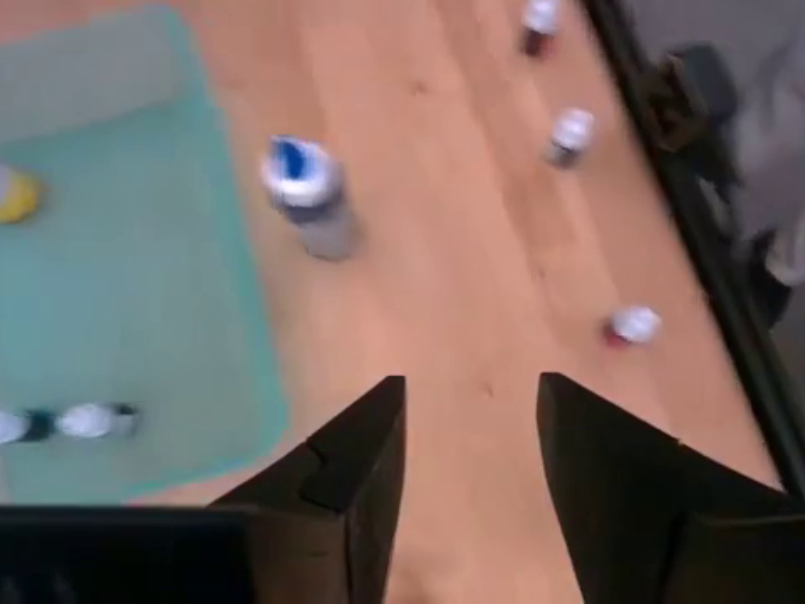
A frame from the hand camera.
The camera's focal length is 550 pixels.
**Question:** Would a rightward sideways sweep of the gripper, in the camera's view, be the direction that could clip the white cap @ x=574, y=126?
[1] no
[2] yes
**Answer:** 2

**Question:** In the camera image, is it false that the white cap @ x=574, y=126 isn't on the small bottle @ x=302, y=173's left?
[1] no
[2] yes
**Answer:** 1

